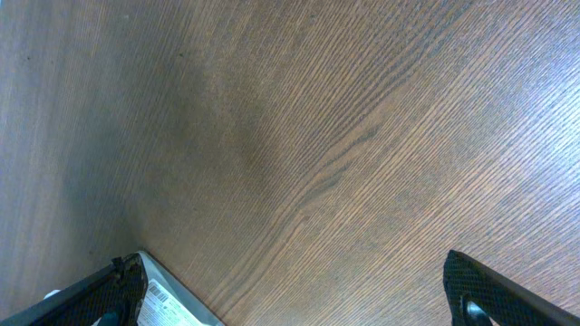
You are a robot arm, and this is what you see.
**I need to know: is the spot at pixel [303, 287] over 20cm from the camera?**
Yes.

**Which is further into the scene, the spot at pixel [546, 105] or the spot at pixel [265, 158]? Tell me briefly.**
The spot at pixel [265, 158], by depth.

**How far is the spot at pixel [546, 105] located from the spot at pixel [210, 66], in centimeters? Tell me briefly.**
It comes to 25cm.

